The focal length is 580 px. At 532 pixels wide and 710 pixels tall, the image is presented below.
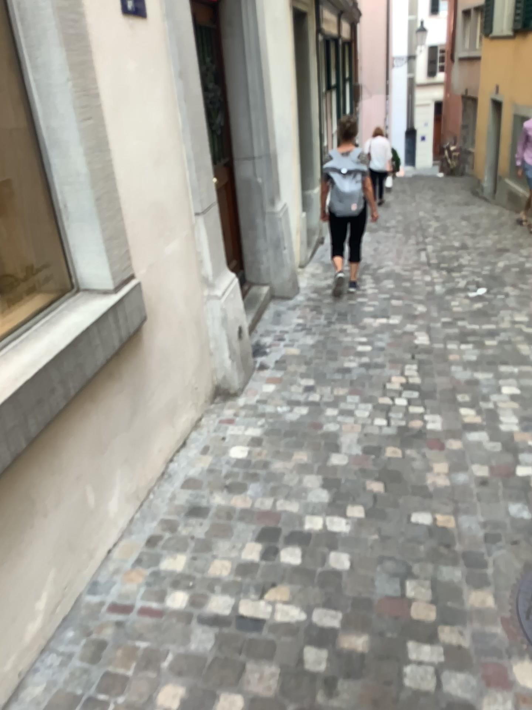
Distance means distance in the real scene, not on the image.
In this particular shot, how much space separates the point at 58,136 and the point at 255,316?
295cm

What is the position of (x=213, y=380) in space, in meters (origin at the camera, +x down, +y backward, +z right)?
(0.20, -3.46, -0.31)

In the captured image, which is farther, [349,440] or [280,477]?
[349,440]

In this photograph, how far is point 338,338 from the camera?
14.1 ft

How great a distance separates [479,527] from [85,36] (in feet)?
7.61

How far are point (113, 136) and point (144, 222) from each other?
1.30ft

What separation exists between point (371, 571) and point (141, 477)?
3.51 ft

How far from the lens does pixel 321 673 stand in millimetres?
1678

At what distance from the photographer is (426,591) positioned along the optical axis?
6.46ft

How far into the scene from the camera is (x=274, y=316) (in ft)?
15.9

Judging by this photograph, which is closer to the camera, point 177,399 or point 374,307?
point 177,399

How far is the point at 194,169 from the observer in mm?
3086

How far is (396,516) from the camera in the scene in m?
2.35

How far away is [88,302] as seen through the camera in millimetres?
2127

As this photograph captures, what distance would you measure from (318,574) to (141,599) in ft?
2.03

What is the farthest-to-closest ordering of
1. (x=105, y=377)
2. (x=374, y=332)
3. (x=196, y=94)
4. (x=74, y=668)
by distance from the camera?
(x=374, y=332) > (x=196, y=94) > (x=105, y=377) > (x=74, y=668)

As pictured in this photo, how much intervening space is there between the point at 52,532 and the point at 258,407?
163cm

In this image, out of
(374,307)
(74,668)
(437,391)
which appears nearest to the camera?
(74,668)

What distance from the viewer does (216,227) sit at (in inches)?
134

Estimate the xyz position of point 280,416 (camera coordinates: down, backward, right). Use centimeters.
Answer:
(38, -320, 8)

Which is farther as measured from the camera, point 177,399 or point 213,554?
point 177,399

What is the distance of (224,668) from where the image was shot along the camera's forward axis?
5.58ft

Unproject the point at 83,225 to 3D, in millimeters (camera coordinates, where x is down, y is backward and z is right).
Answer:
(-453, -2141, -672)
